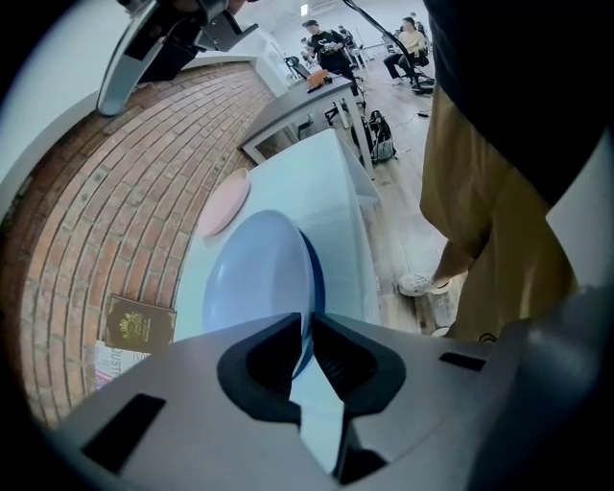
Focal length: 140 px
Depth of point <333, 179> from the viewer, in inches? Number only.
10.2
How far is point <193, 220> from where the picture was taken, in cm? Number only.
57.2
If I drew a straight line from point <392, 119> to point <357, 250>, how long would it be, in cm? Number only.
221.8
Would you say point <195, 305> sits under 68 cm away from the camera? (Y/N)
Y
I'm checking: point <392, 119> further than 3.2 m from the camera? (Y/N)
N
